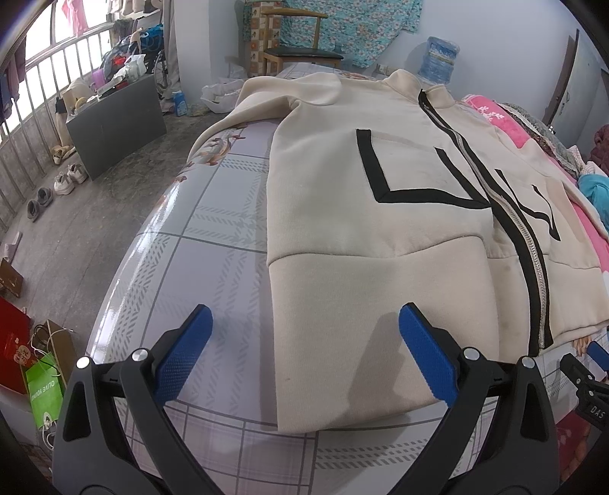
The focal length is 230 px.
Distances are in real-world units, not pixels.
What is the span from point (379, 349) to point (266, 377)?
5.7 centimetres

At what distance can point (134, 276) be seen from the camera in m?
0.121

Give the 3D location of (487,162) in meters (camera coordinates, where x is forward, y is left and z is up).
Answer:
(0.257, -0.272, 0.121)

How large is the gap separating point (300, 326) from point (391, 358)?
4.8 centimetres

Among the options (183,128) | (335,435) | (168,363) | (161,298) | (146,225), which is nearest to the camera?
(168,363)

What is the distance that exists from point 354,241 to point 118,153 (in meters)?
1.417

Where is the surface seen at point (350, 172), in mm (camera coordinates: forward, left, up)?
(189, -38, 60)

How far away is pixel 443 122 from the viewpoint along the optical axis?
335mm

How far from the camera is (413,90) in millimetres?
370

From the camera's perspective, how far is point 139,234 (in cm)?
14.3

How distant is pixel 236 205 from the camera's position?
16.1cm

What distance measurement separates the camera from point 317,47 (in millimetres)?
1210

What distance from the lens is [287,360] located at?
0.095m

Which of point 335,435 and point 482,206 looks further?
point 482,206

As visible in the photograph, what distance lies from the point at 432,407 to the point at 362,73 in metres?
2.059

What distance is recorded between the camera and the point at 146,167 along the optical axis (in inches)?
36.45

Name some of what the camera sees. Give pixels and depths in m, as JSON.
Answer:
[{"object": "cream zip-up jacket", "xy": [365, 243], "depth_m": 0.141}, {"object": "table", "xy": [213, 243], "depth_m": 0.141}]
